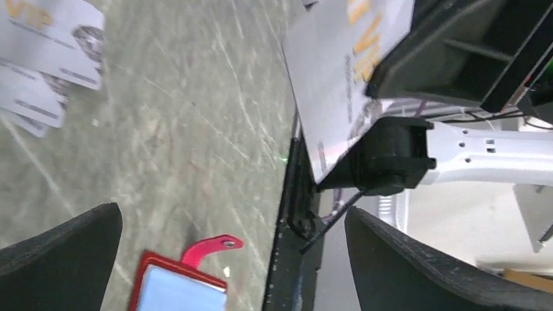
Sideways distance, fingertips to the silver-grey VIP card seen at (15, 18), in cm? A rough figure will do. Left: 12 centimeters.
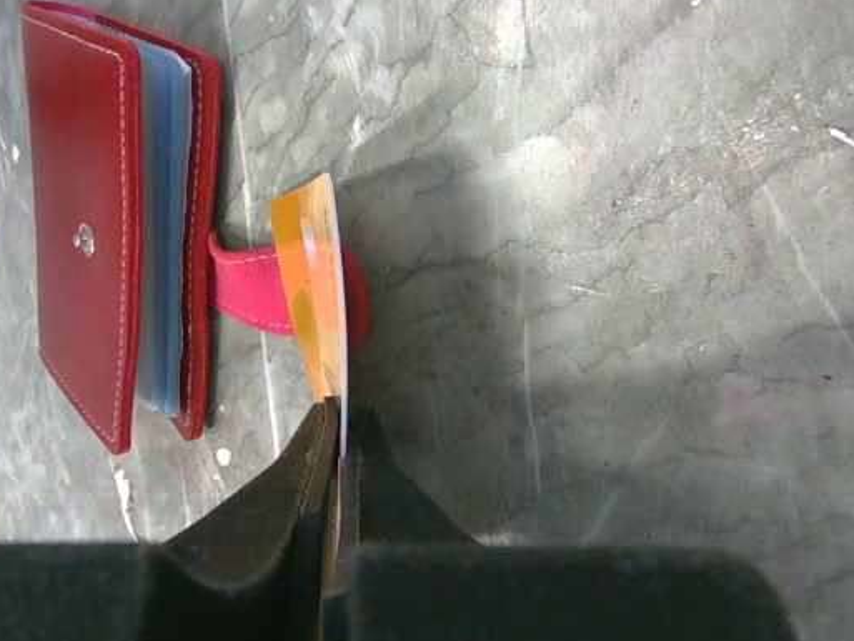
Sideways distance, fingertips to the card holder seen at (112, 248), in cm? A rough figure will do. Left: 6 centimeters.
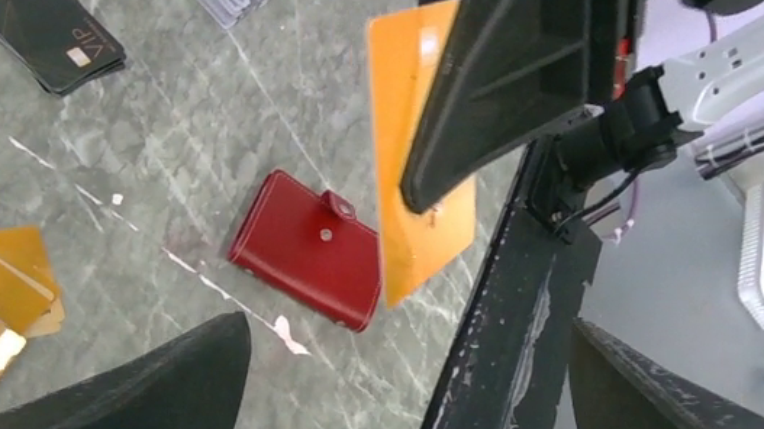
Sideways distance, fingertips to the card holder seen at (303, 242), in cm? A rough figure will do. Left: 8 centimeters.
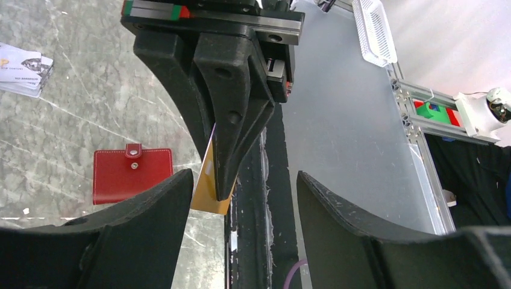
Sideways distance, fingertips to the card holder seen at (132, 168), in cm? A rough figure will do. Left: 17 centimeters.
